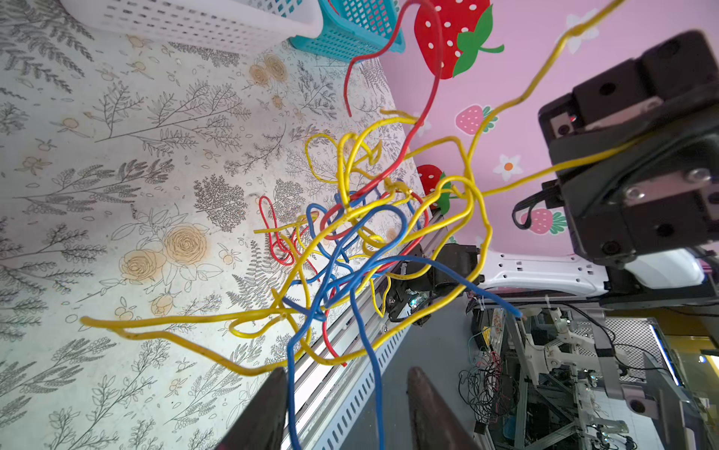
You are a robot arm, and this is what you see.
If I flick the white basket at (x=221, y=33) sideways toward whichever left-or-right border of the image is closest, does it go left or right? -> left
To centre the white basket at (x=221, y=33) in the frame, would a left or right pan of the camera help? -> left
